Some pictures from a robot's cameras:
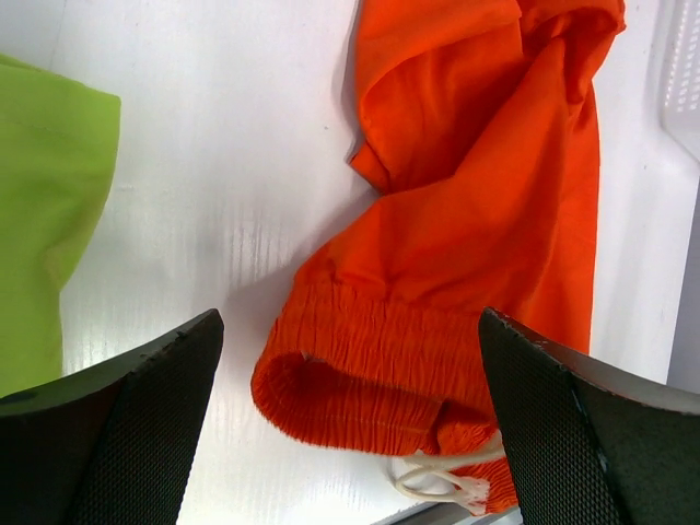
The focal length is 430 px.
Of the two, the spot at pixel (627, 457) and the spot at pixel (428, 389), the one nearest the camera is the spot at pixel (627, 457).
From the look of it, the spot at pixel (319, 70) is 0.228 m from the camera.
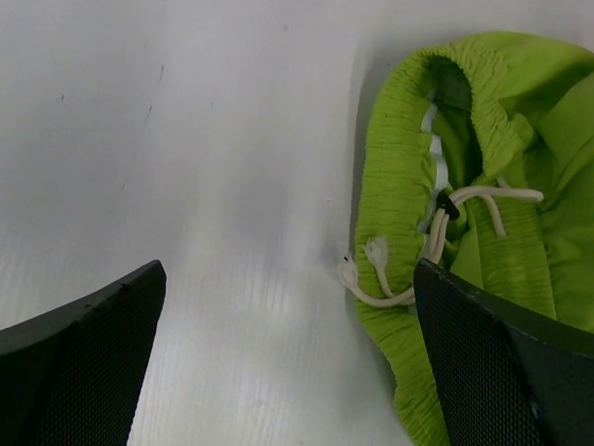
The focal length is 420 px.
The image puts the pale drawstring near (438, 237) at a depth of 0.299 m.
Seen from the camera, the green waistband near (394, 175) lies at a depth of 0.284 m.
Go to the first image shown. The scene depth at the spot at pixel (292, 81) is 0.220 m.
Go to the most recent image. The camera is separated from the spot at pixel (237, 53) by 0.264 m.
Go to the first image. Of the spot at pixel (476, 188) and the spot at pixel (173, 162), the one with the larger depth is the spot at pixel (476, 188).
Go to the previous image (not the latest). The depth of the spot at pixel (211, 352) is 0.137 m.
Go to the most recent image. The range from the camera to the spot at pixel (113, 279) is 0.236 m.
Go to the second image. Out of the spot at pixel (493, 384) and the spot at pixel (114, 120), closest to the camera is the spot at pixel (493, 384).
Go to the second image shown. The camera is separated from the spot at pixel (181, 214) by 0.250 m.
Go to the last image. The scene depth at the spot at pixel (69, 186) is 0.228 m.
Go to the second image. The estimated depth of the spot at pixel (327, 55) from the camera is 0.290 m.
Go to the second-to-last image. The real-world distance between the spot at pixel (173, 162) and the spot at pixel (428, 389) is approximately 0.158 m.
